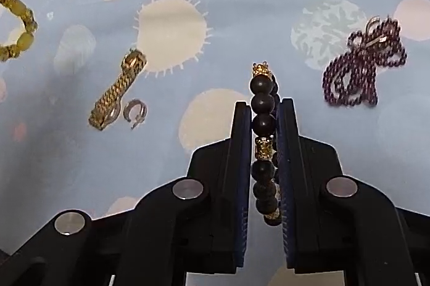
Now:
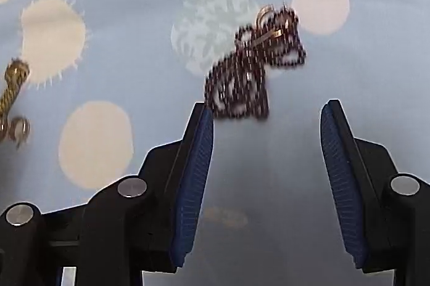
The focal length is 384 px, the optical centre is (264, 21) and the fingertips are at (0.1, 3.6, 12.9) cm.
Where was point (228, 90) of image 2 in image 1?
[343, 82]
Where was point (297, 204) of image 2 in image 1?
[399, 176]
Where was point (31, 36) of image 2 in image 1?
[148, 30]
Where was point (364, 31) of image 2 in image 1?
out of view
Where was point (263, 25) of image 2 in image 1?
[372, 32]
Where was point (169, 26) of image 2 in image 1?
[289, 28]
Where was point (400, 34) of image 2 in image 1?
out of view
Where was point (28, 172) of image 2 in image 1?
[142, 150]
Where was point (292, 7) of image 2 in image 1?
[395, 18]
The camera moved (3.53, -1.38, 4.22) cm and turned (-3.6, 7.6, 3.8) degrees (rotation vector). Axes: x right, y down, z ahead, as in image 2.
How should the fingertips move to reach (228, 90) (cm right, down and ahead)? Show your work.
Match in image 1: (343, 82)
Lens distortion: small
Corrected for the turn = (343, 82) rotated by (3.6, -7.6, -3.8) degrees = (294, 53)
Disparity in x = 294 - 228 = 66 px
Pixels from centre = 294 - 264 = 30 px
Depth = (focal length * move right - pixels from centre * move ahead) / disparity = (384 * 3.53 - 30 * 4.22) / 66 = (1355.52 - 126.6) / 66 = 1228.92 / 66 = 18.6 cm
Right of the camera = (x - centre x) * depth / focal length = (228 - 264) * 18.6 / 384 = -1.7 cm
Down from the camera = (y - centre y) * depth / focal length = (90 - 21) * 18.6 / 384 = 3.3 cm
Offset = (right, down, depth) - fingertips = (-1.7, 3.3, 18.6) - (0.1, 3.6, 12.9) = (-1.8, -0.3, 5.7) cm
Would closing now pinch that exact spot? no
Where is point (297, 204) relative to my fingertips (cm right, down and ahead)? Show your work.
Match in image 1: (399, 176)
Lens distortion: large, but it has little effect on this depth
Corrected for the turn = (399, 176) rotated by (3.6, -7.6, -3.8) degrees = (350, 136)
Disparity in y = 136 - 204 = -68 px
Pixels from centre = 136 - 21 = 115 px
Depth = (focal length * move down - pixels from centre * move ahead) / disparity = (384 * (-1.38) - 115 * 4.22) / (-68) = (-529.92 - 485.3) / (-68) = -1015.22 / (-68) = 14.9 cm
Right of the camera: about 1.4 cm
Down from the camera: about 7.7 cm
Offset = (right, down, depth) - fingertips = (1.4, 7.7, 14.9) - (0.1, 3.6, 12.9) = (1.3, 4.1, 2.0) cm
Would closing now pinch that exact spot? no
